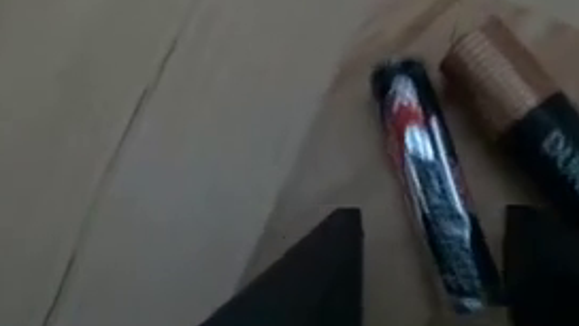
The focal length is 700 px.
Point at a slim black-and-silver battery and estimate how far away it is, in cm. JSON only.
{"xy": [433, 184], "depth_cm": 11.2}
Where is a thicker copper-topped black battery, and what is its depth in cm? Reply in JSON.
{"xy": [567, 171], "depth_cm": 10.8}
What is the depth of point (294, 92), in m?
0.12
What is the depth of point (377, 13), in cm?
12.7
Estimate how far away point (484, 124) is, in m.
0.12
